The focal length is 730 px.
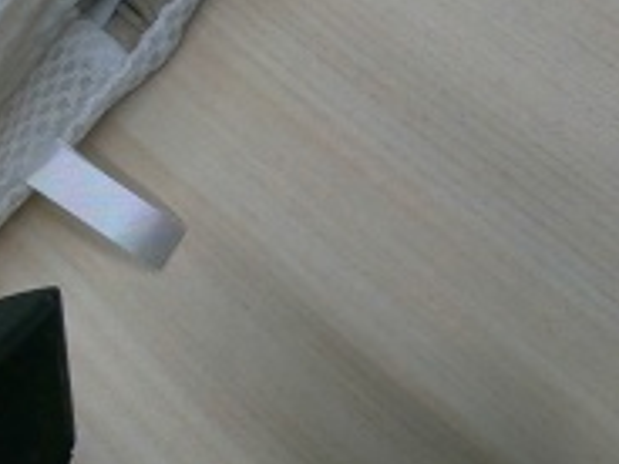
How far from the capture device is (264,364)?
14.2cm

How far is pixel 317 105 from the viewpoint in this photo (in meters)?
0.151

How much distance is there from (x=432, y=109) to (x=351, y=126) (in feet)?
0.053

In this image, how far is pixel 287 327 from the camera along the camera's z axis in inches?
5.63

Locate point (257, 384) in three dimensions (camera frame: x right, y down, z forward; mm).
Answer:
(-10, 30, 142)

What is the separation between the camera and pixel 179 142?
6.07 inches

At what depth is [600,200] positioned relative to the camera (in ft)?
0.453

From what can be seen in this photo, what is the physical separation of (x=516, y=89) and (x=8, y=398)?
109 mm

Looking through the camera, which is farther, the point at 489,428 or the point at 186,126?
the point at 186,126

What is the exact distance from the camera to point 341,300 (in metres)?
0.142

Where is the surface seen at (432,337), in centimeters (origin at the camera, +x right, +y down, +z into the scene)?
(2.3, 2.0, 13.8)

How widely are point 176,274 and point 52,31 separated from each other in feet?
0.172

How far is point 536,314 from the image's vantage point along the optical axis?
0.136m

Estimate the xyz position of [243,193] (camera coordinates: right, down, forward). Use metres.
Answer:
(-0.013, -0.008, 0.150)

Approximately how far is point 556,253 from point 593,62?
38 millimetres

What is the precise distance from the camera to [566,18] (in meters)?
0.146

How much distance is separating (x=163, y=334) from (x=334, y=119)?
2.19 inches

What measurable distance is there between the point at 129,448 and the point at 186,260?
0.040 metres

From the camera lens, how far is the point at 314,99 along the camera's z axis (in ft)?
0.496
